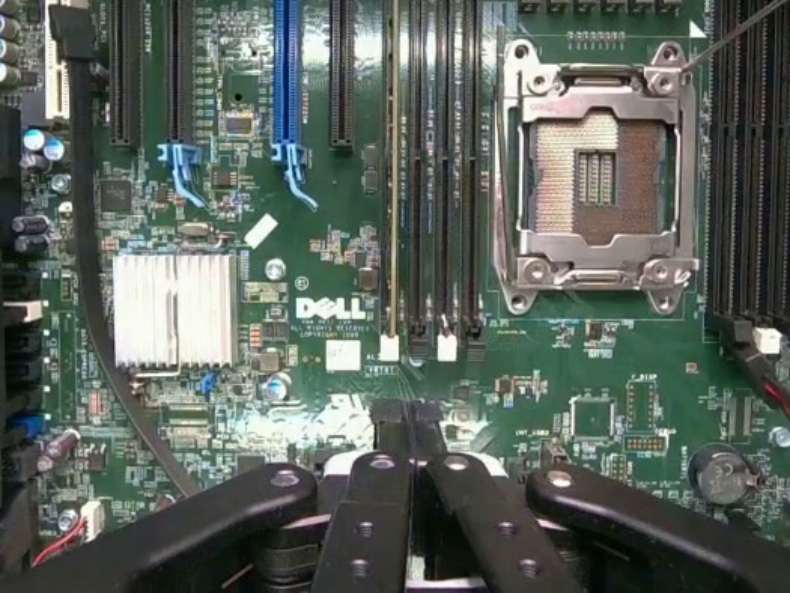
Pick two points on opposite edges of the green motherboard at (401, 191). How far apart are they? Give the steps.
Physical size ≈ 23.4 cm
Opposite edges: (97, 182), (710, 202)
Size in the image = √((710 - 97)² + (202 - 182)²) = 613 px
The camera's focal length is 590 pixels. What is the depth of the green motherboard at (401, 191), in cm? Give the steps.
Distance from the camera = focal length × physical size / size in the image = 590 × 23.4 / 613 = 22.5 cm
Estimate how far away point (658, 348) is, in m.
0.23
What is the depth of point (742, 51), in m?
0.22
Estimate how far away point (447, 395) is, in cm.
22.7
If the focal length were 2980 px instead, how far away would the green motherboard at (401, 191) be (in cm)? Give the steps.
Distance from the camera = focal length × physical size / size in the image = 2980 × 23.4 / 613 = 113.8 cm
